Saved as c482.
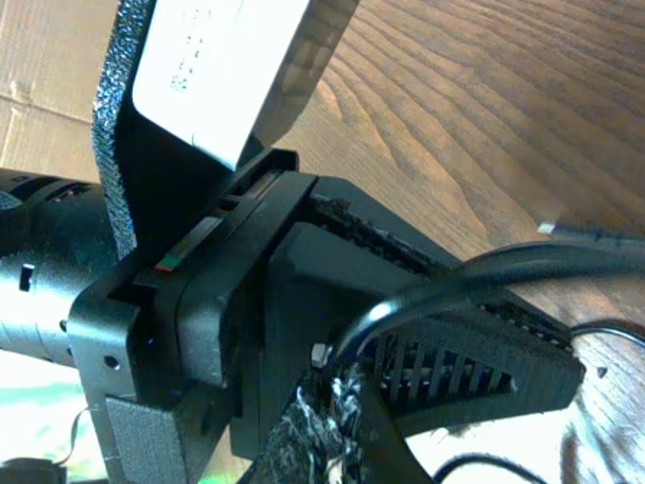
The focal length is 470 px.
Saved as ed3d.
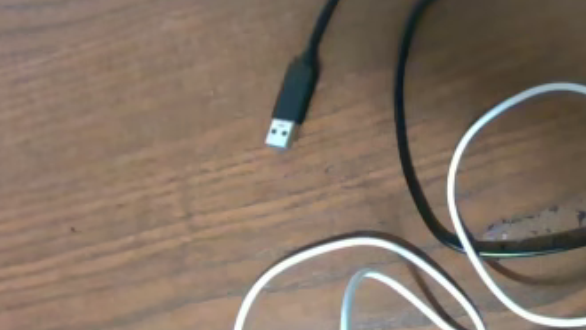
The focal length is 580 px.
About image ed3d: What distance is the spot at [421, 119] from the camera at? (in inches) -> 10.2 in
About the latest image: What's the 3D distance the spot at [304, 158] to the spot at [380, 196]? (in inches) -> 1.6 in
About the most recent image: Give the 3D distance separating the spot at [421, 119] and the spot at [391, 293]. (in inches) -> 3.1 in
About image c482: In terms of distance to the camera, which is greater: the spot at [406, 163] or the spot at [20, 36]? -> the spot at [20, 36]
